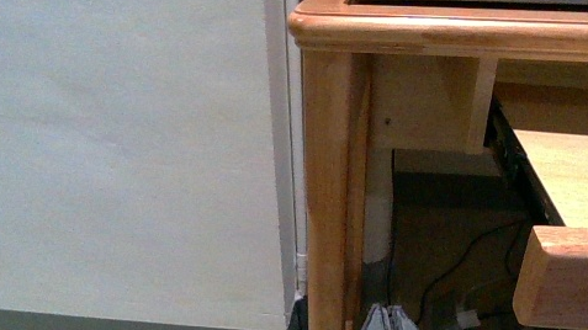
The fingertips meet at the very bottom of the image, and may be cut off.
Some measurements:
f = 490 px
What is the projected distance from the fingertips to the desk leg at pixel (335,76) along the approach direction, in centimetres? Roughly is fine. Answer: I'd say 30 cm.
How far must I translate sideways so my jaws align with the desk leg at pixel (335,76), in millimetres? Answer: 11 mm left.
